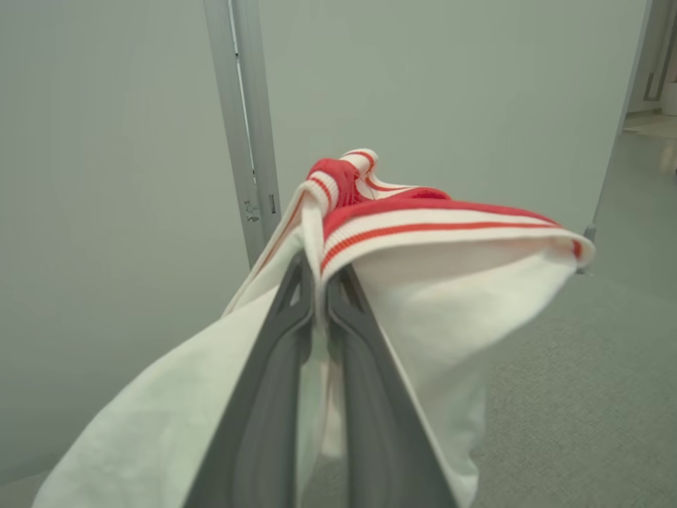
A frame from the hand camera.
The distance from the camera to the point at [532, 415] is 0.358 m.
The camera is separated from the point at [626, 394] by 0.395 m.
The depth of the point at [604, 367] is 0.428 m.
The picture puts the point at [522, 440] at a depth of 0.326 m.
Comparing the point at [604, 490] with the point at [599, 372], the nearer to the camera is the point at [604, 490].
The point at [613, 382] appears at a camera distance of 0.408 m.
